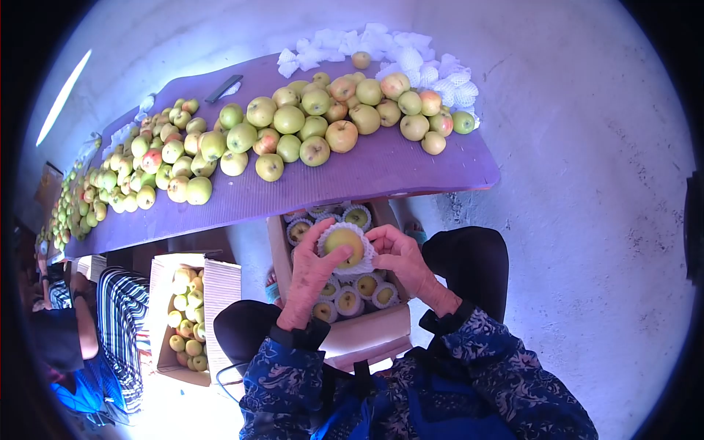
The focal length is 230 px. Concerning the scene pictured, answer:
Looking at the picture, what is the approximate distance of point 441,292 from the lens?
307 millimetres

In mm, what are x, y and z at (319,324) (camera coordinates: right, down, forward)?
(-66, 161, 346)

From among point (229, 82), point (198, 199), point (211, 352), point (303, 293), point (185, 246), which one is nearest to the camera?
point (303, 293)

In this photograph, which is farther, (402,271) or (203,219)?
(203,219)

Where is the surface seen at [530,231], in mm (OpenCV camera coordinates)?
(411, 10, 426)

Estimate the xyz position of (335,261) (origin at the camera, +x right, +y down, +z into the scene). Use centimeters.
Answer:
(-3.4, 4.9, 31.8)

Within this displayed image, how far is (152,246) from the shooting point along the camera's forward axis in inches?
27.96

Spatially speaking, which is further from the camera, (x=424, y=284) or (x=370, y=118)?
(x=370, y=118)

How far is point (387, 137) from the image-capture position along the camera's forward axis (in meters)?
0.51

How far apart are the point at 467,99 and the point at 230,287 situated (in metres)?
0.88

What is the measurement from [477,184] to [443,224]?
1.438 ft

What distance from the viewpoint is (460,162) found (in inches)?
19.56

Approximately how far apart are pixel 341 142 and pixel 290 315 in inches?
13.66

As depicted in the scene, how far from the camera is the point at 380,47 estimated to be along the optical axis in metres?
0.64

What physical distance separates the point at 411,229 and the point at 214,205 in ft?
2.30

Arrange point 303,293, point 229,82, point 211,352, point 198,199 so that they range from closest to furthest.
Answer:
point 303,293 < point 198,199 < point 211,352 < point 229,82

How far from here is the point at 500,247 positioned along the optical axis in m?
0.38

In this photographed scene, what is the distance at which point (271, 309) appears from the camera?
1.274 ft

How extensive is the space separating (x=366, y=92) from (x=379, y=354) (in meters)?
0.80

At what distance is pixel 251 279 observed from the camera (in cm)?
79.2

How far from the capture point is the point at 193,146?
1.461 feet

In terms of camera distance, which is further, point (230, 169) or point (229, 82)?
point (229, 82)

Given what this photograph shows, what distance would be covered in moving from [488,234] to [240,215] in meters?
0.51
